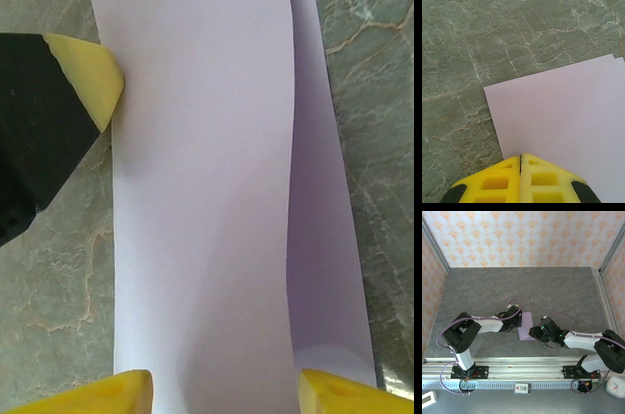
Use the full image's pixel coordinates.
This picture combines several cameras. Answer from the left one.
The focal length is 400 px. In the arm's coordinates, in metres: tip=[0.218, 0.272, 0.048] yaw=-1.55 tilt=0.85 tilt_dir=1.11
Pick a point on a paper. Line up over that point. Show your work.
Paper: at (200, 221)
Spot straight below the gripper: (305, 350)
Gap right in the picture ≈ -0.044 m
Gap up in the picture ≈ 0.036 m
Picture right, in the arm's axes = (cos(yaw), sin(yaw)) = (cos(-1.55), sin(-1.55)) = (0.021, -1.000)
Picture up, in the arm's axes = (-sin(yaw), cos(yaw)) = (1.000, 0.021)
Move = gap right * picture right + gap up * picture up = -0.044 * (0.021, -1.000) + 0.036 * (1.000, 0.021) = (0.035, 0.045) m
Goal = tip + move = (0.218, 0.272) + (0.035, 0.045) = (0.253, 0.317) m
Distance to move = sqrt(0.035^2 + 0.045^2) = 0.057 m
Already lined up (within 0.02 m)? 0.057 >= 0.02, so no
